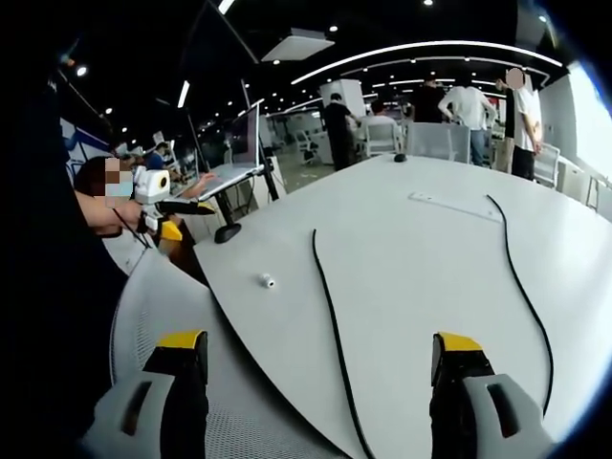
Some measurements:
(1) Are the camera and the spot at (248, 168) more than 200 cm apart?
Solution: No.
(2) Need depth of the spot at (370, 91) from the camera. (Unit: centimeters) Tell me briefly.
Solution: 489.6 cm or so.
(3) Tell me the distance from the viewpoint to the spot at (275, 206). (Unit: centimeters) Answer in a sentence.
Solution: It's 73.1 cm away.
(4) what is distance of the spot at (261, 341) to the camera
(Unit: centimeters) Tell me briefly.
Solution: Approximately 26.9 cm.
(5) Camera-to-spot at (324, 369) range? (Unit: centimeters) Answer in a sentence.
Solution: It's 21.7 cm away.
